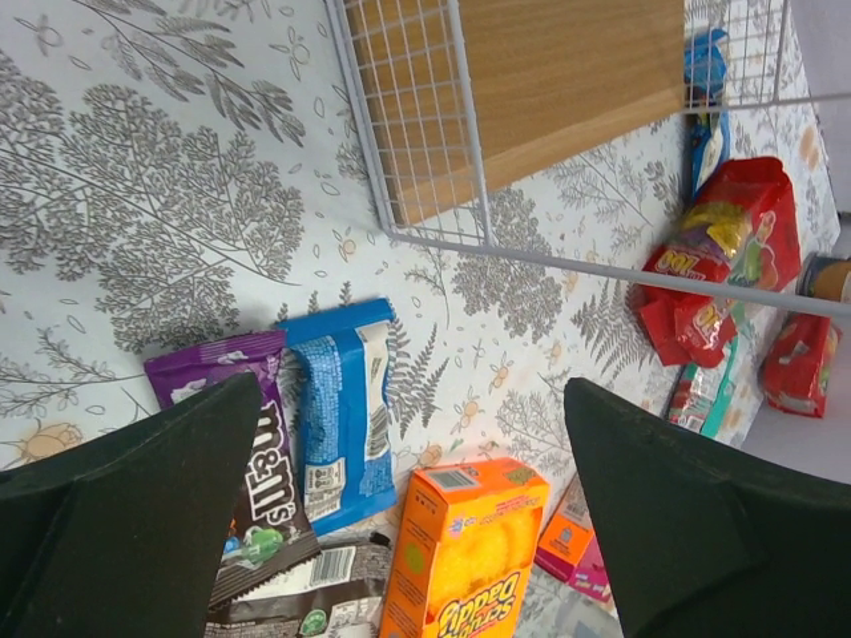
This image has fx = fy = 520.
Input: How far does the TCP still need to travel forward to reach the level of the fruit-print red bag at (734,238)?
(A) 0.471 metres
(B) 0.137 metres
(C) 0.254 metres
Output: C
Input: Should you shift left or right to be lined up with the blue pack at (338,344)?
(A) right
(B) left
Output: B
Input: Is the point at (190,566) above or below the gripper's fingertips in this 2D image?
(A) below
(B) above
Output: A
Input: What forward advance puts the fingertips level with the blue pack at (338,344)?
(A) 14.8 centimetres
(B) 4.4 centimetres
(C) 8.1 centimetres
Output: C
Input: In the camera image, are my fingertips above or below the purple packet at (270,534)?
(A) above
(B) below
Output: A
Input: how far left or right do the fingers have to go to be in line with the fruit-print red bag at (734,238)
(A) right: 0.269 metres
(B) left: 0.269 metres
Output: A
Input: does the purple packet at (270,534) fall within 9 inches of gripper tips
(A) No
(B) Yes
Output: B
